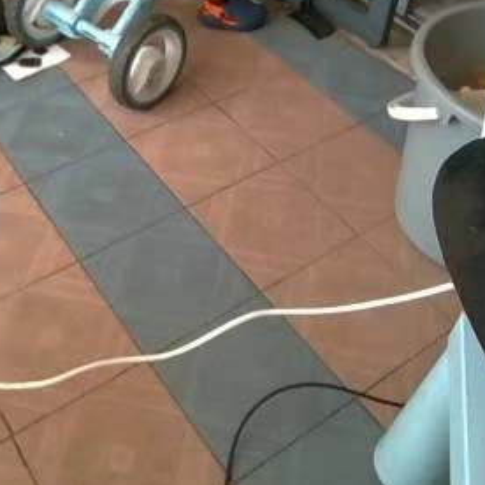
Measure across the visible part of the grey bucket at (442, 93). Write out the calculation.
Physical span: about 33.6 cm
Edges: (402, 225), (471, 3)
Span in the image = sqrt((471 - 402)^2 + (225 - 3)^2) = 232 px
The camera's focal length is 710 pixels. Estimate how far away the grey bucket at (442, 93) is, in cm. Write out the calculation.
Depth = focal length * physical span / span in the image = 710 * 33.6 / 232 = 102.8 cm
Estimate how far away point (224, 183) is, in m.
1.137
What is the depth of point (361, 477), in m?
0.821
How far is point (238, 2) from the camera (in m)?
1.434
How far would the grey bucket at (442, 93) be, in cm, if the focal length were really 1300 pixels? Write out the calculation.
Depth = focal length * physical span / span in the image = 1300 * 33.6 / 232 = 188.3 cm
